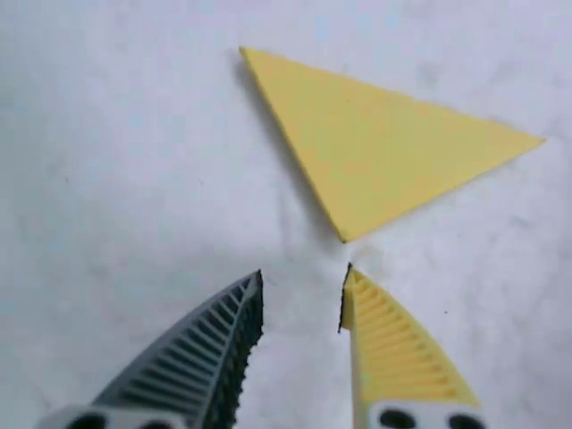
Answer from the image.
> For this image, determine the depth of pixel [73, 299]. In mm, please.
143 millimeters.
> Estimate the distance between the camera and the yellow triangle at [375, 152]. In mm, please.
126 millimeters.
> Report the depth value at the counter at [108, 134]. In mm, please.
136 millimeters.
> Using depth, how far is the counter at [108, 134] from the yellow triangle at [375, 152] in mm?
89 millimeters.
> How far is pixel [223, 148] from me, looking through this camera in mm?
135 millimeters.
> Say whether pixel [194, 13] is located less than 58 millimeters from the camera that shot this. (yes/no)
No.
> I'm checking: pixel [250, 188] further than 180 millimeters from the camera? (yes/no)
No.
